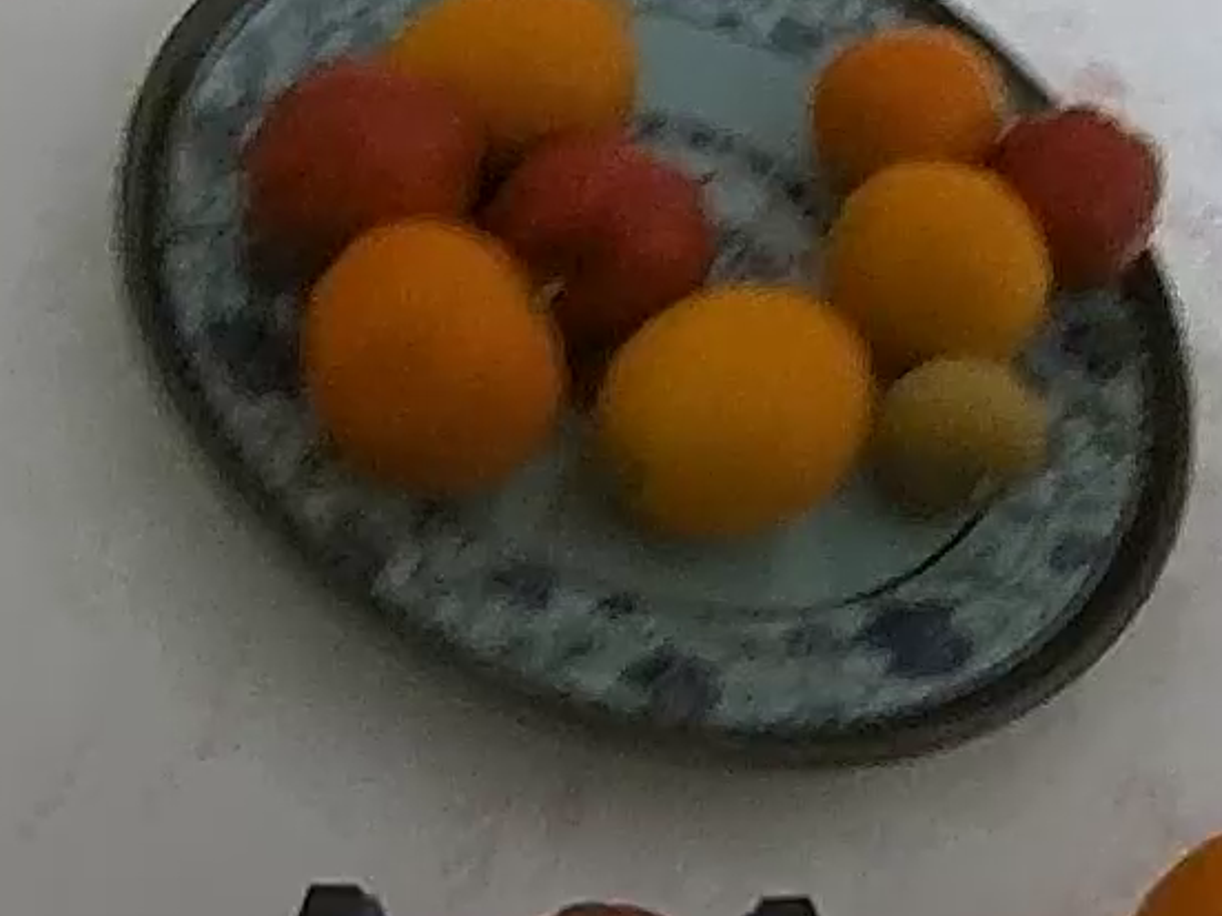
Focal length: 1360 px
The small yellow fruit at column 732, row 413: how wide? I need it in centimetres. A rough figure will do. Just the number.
4
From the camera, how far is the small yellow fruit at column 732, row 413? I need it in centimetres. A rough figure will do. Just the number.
17
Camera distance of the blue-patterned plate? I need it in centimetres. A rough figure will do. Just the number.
19
